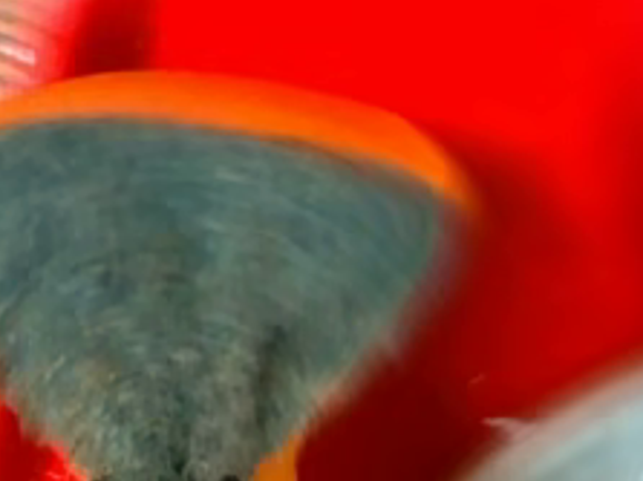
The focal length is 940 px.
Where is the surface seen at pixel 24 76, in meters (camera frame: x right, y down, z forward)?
(-0.043, -0.024, 0.130)

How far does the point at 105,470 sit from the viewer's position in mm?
89

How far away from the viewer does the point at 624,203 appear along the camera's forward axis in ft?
0.447

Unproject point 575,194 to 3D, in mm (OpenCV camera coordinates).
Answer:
(34, -7, 135)

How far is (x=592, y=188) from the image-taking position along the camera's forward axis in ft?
0.444

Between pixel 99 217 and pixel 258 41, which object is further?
pixel 258 41

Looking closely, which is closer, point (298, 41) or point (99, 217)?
point (99, 217)

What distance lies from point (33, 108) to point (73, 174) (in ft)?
0.101

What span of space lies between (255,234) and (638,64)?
5.9 centimetres

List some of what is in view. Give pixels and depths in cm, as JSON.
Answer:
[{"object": "orange-backed grey scouring sponge", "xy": [183, 269], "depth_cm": 10.2}]

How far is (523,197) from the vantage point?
0.445 feet

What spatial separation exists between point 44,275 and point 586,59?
7.7 centimetres

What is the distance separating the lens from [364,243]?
4.51 inches

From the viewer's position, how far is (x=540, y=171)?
5.30 inches

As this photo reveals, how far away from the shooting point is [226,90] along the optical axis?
131 millimetres

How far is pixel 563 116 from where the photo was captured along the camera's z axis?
0.132m
